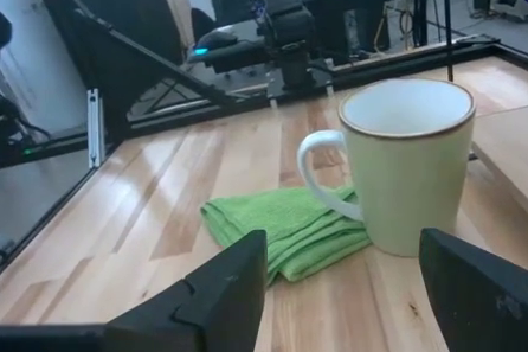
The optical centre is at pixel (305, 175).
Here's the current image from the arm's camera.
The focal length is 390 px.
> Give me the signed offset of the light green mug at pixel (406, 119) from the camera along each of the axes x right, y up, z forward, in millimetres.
(79, 45, 302)
